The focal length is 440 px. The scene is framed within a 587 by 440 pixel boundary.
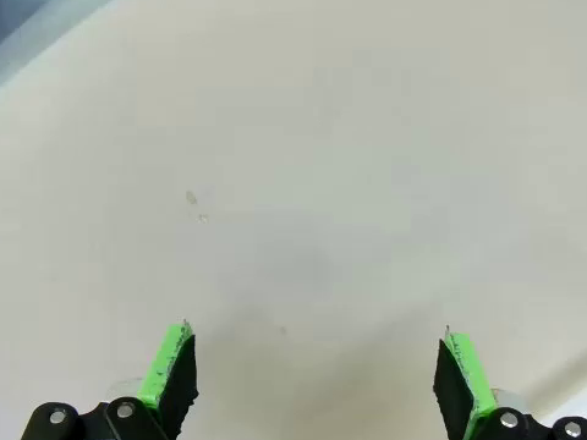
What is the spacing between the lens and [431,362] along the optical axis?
0.738 ft

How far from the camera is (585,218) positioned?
0.22 m

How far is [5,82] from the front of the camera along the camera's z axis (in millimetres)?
289

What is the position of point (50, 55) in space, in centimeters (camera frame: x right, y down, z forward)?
(-18.3, -12.5, 28.5)

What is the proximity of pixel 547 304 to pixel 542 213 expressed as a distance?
0.05m

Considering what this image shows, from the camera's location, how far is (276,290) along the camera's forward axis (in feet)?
0.79

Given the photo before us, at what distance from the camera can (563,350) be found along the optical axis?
0.21 m

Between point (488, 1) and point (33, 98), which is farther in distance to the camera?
point (33, 98)

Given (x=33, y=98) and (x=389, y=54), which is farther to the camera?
(x=33, y=98)

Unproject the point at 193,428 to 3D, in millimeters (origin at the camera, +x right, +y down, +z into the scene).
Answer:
(-59, 123, 238)

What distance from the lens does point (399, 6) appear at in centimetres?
25.1

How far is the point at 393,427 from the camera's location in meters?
0.22

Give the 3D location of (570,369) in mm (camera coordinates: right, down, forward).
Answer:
(160, 86, 212)

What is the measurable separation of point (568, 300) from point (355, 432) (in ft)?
0.47

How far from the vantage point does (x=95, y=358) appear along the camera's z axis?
252 mm

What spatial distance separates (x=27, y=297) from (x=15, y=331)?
0.094 feet

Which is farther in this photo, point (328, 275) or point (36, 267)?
point (36, 267)

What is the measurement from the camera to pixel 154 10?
0.28 meters

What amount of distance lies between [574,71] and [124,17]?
30.6cm

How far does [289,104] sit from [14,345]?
25.0cm

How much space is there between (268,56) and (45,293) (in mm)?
211
